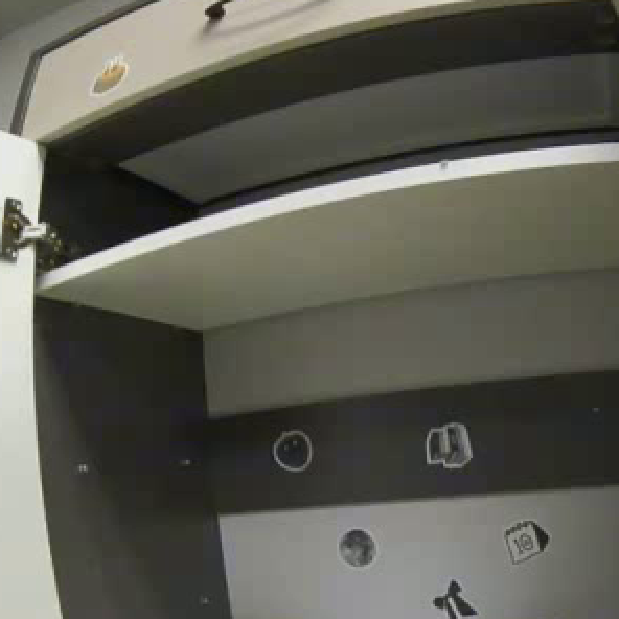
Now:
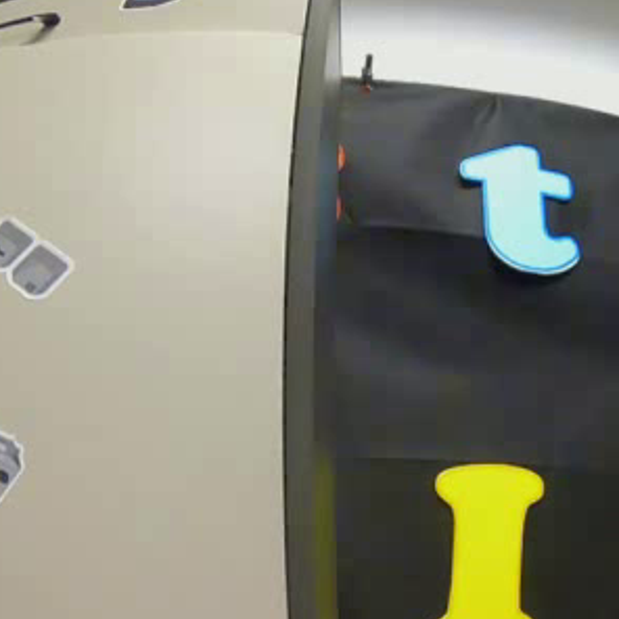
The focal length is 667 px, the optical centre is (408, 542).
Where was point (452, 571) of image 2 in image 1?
out of view
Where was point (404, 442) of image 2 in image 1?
out of view
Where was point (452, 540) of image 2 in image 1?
out of view
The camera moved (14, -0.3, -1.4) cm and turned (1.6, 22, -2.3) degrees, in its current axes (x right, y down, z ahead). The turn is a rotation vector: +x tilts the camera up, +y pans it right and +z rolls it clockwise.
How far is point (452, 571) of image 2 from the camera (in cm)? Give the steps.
Match in image 1: out of view, so can't triangulate
Depth by eye ≈ 99.7 cm
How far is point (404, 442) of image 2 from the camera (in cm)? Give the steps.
Match in image 1: out of view, so can't triangulate
Depth by eye ≈ 96.0 cm
